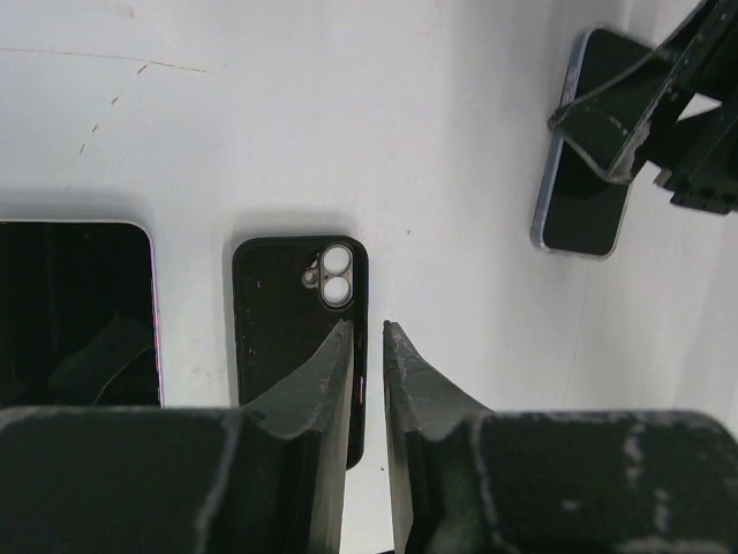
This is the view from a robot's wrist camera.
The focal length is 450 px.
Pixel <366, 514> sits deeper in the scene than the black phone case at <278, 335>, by 5.8 cm.
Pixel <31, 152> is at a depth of 20.0 cm.
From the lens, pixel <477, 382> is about 32.7 cm away.
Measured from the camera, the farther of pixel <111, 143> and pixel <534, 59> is pixel <534, 59>.
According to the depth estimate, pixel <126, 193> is 21.7 cm from the camera.
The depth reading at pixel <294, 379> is 9.6 cm.
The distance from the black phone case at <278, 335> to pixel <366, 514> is 15.3 cm.
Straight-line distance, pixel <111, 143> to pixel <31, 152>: 3.2 cm.
